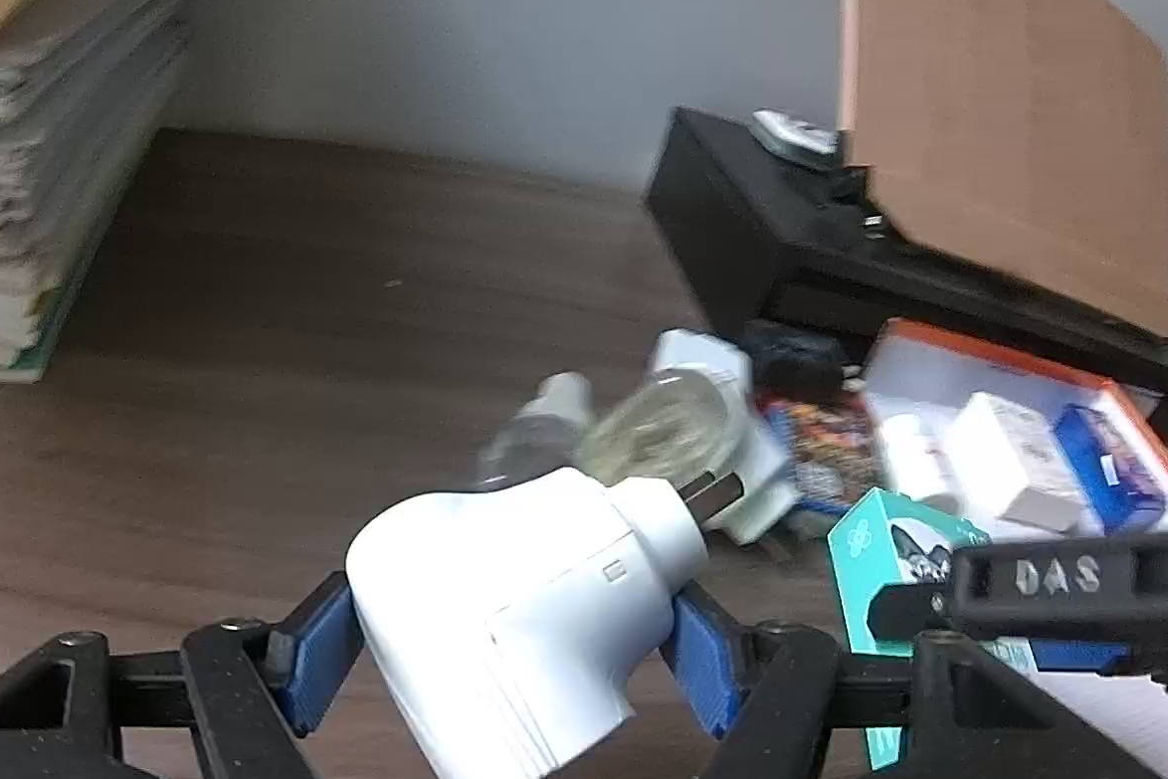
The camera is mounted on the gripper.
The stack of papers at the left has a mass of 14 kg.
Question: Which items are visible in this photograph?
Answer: A white device with two prongs, a stack of papers, a black box-like object, a brown cardboard piece, a teal box, an open box of small items and some blurred containers are visible on a wooden surface.

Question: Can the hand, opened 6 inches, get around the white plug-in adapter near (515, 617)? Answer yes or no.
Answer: Yes

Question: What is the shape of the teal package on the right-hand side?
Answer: The teal package is a rectangular box.

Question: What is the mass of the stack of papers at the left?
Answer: 14 kg

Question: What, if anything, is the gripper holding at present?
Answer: The gripper is holding a white plastic device with two metal prongs.

